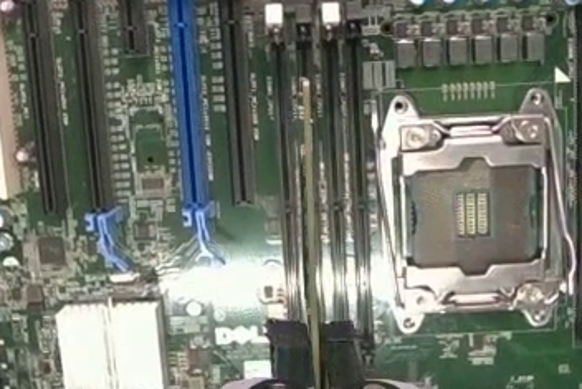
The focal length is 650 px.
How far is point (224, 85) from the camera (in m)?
0.274
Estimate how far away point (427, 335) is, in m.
0.286
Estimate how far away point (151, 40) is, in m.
0.273
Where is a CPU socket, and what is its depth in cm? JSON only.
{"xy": [477, 237], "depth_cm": 27.7}
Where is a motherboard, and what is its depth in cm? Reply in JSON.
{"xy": [227, 108], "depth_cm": 27.4}
